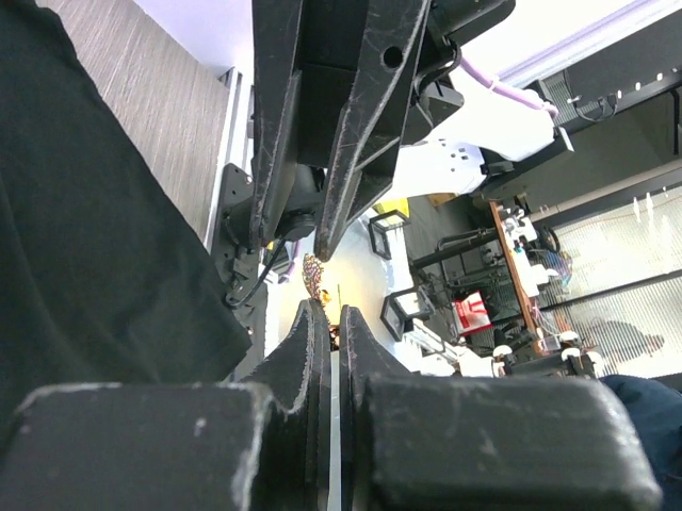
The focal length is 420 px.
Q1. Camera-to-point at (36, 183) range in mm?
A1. 348mm

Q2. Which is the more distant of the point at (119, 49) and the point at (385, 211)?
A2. The point at (385, 211)

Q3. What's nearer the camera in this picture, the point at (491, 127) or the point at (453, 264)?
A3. The point at (491, 127)

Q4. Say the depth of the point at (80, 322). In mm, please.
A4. 338mm

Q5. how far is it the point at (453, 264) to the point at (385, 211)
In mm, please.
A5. 3068mm

